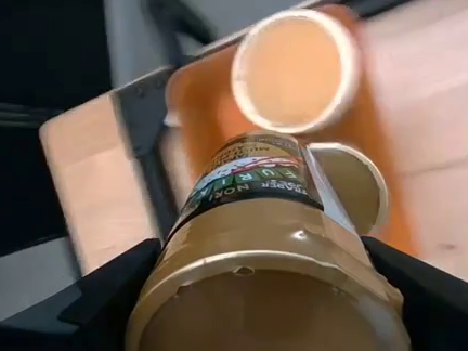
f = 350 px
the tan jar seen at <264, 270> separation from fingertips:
4.4 cm
